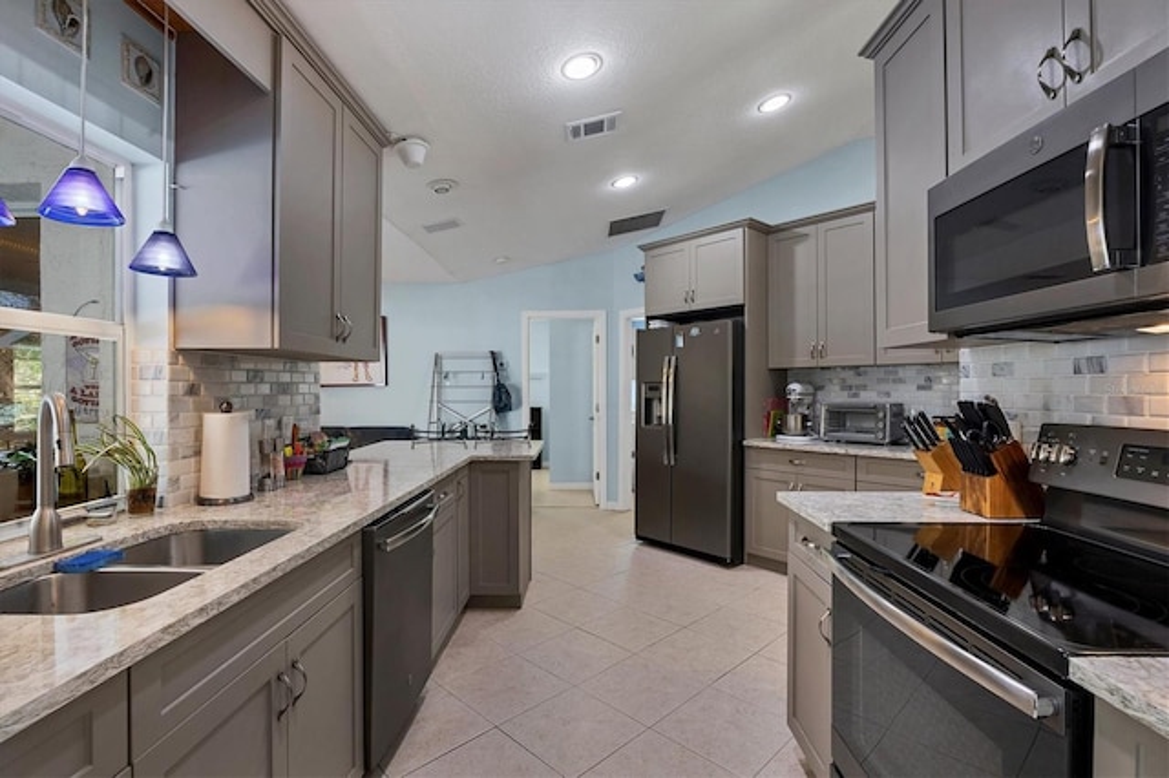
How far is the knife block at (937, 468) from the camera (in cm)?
176.4
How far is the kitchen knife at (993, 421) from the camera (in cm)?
160.6
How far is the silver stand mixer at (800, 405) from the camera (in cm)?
394.7
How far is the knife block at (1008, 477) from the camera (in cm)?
152.5
